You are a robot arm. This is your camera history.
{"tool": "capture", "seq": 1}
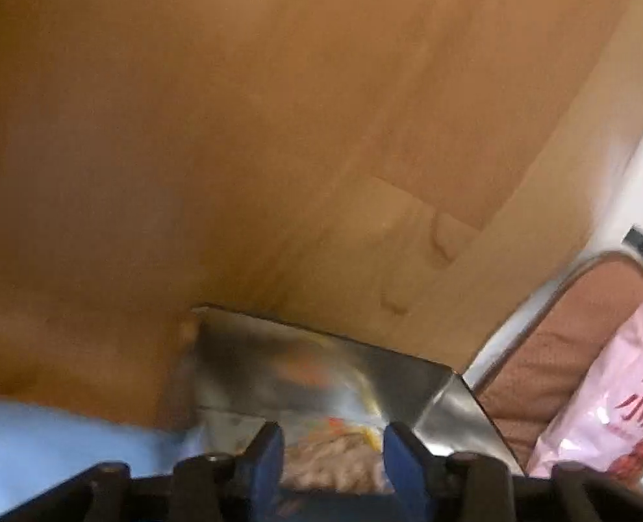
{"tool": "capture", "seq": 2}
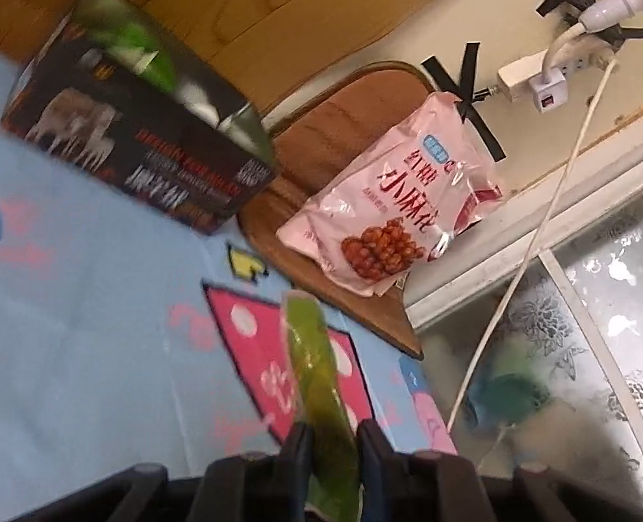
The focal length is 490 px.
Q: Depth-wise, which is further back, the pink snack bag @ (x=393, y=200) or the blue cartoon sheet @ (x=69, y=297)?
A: pink snack bag
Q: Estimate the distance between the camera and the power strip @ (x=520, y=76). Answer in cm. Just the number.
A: 49.4
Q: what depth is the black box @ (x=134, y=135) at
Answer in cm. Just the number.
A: 29.8
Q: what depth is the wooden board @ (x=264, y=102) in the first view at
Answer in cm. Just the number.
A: 22.8
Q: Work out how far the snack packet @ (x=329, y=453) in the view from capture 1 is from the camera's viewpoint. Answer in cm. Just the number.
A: 20.3
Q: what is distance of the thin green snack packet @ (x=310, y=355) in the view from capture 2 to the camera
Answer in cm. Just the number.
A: 15.7
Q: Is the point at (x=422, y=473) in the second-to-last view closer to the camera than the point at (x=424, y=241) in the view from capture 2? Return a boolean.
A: true
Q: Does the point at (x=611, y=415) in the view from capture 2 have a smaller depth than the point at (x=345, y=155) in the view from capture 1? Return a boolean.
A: false
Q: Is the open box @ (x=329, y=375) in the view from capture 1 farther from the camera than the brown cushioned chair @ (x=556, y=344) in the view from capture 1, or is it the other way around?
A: brown cushioned chair
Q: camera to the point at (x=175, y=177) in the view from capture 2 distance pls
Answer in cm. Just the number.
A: 33.8
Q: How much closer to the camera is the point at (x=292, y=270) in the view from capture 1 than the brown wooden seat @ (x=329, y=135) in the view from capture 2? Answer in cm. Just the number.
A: 23.0
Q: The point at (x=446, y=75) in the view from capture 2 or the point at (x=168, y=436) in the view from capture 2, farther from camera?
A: point at (x=446, y=75) in the view from capture 2
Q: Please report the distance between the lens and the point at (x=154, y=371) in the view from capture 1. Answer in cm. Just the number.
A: 28.0
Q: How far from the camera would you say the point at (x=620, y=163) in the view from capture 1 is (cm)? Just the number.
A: 28.9
